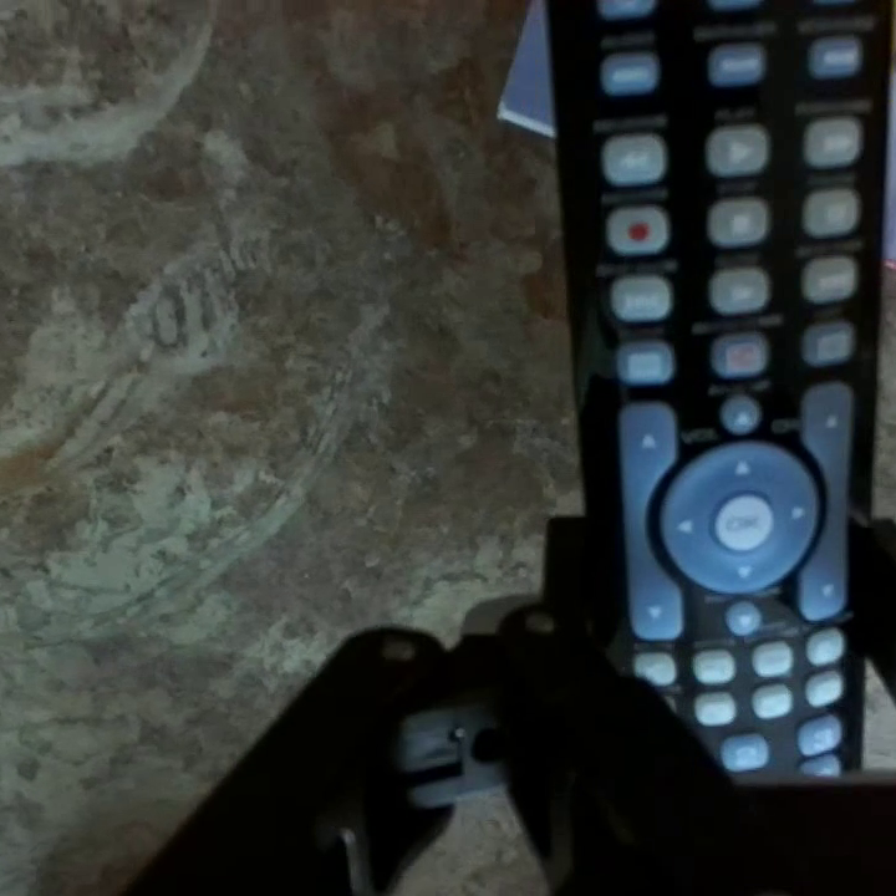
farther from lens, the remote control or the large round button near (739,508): large round button
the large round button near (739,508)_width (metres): 0.026
